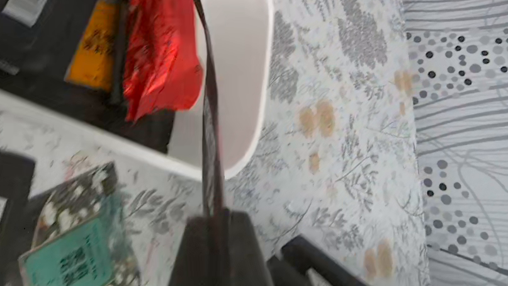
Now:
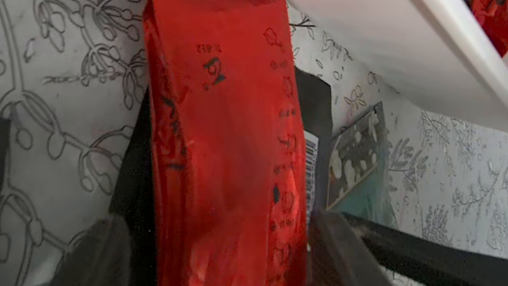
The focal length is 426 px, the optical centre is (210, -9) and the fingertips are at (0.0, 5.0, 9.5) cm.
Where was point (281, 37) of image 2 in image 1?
out of view
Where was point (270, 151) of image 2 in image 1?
out of view
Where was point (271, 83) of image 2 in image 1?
out of view
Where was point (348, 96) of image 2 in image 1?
[67, 160]
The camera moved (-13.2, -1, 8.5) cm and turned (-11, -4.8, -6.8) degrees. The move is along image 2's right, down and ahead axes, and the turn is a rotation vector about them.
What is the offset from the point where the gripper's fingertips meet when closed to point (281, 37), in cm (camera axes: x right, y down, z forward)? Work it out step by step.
In image 1: out of view, so can't triangulate
Depth ≈ 13.0 cm
Right of the camera = (x − centre x) × depth ÷ focal length = (281 − 210) × 13.0 ÷ 426 = 2.2 cm
Down from the camera = (y − centre y) × depth ÷ focal length = (37 − (-9)) × 13.0 ÷ 426 = 1.4 cm
From the fingertips = (right, down, depth) − fingertips = (2.2, 1.4, 13.0) − (0.0, 5.0, 9.5) = (2.2, -3.6, 3.5) cm
Between the fingers? no
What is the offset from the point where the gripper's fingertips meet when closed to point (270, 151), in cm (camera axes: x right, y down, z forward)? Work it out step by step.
In image 1: out of view, so can't triangulate
Depth ≈ 11.3 cm
Right of the camera ≈ 1.6 cm
Down from the camera ≈ 4.0 cm
From the fingertips = (right, down, depth) − fingertips = (1.6, 4.0, 11.3) − (0.0, 5.0, 9.5) = (1.6, -1.0, 1.8) cm
Between the fingers? no
